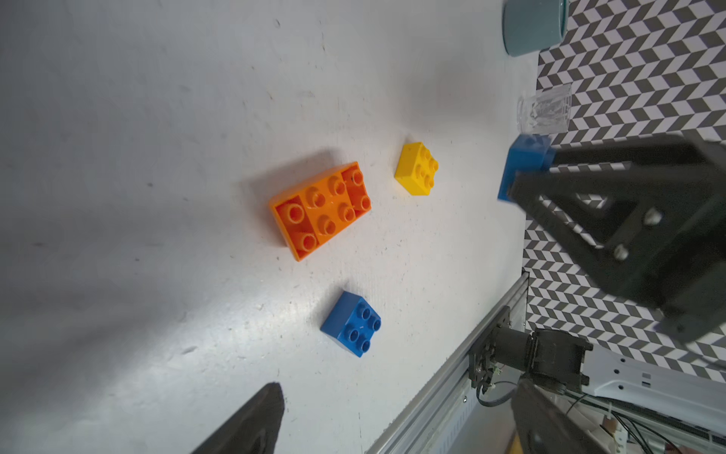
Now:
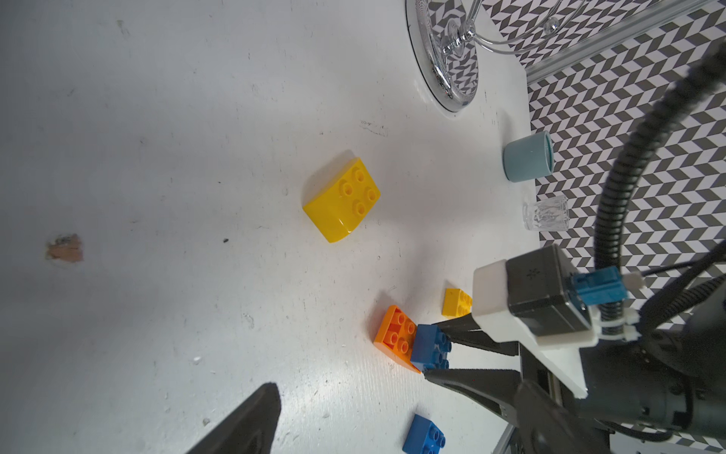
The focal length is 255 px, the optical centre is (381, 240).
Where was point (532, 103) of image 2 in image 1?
out of view
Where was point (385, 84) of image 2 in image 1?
out of view
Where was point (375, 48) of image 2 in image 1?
out of view
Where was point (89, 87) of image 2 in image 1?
out of view
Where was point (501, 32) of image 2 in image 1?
out of view
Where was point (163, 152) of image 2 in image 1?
out of view
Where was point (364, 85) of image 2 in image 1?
out of view
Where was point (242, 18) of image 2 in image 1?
out of view
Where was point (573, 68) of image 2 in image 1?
out of view
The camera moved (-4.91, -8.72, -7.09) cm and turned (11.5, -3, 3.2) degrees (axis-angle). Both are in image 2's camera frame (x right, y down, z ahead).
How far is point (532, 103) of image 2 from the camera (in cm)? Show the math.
Match in image 1: out of view, so can't triangulate
Depth: about 71.0 cm
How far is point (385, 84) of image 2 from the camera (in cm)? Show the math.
Match in image 1: out of view, so can't triangulate
Depth: about 25.9 cm
